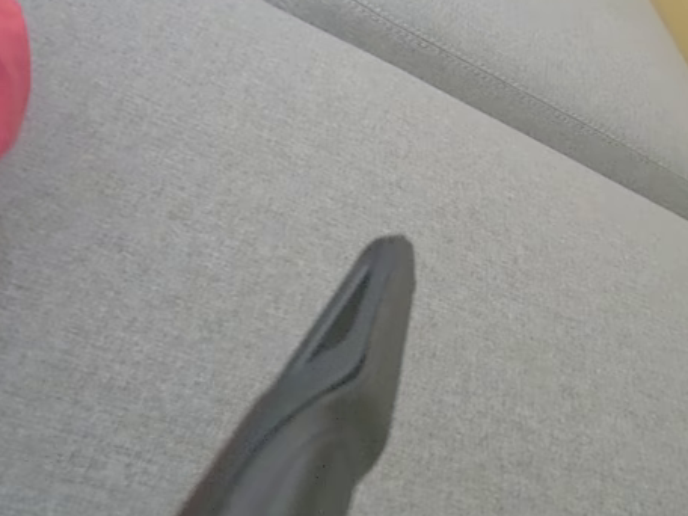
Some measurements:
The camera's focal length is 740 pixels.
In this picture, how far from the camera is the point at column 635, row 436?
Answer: 30.5 cm
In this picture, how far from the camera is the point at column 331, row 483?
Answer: 8.0 cm
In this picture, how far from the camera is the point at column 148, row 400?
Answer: 24.0 cm
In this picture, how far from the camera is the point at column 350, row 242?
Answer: 31.8 cm
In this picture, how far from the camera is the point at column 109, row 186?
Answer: 29.1 cm
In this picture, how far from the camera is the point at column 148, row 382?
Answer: 24.3 cm
